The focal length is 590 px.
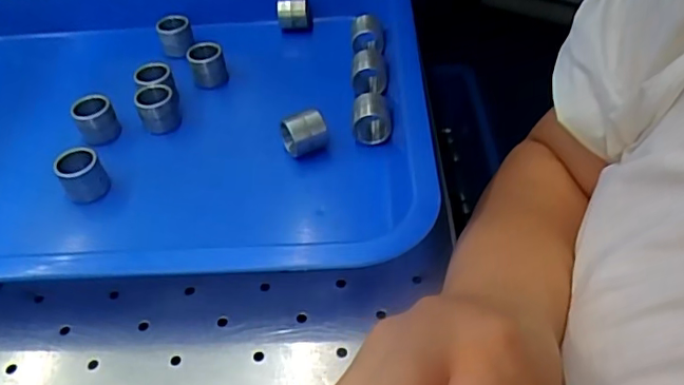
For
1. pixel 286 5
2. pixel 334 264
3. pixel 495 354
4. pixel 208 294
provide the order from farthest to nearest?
pixel 286 5 → pixel 208 294 → pixel 334 264 → pixel 495 354

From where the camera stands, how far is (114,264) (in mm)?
285

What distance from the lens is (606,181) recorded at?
260mm

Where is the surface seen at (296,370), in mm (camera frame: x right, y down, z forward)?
(-21, 83, 275)

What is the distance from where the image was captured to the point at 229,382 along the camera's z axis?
0.274 metres

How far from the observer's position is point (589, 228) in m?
0.259

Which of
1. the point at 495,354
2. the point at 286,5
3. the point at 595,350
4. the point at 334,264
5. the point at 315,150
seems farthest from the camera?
the point at 286,5

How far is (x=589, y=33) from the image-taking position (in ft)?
0.965

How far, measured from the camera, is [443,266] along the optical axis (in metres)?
0.306

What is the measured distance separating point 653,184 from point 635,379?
0.245 ft

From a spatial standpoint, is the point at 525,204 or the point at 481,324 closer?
the point at 481,324

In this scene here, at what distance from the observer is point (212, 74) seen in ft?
1.395

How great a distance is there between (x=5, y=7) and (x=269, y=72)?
0.218m

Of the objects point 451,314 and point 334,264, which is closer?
point 451,314

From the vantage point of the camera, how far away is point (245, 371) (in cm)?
27.7

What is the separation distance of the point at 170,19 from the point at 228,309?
26.1cm

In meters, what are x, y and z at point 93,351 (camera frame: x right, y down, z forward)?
(-0.121, 0.078, 0.290)

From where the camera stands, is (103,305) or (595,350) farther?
(103,305)

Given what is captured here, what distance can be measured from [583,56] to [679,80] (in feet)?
0.225

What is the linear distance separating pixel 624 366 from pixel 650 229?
0.053 m

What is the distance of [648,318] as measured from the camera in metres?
0.208

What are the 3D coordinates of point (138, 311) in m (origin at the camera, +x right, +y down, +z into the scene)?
(-0.105, 0.062, 0.307)

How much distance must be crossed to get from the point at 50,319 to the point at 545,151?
0.299 metres
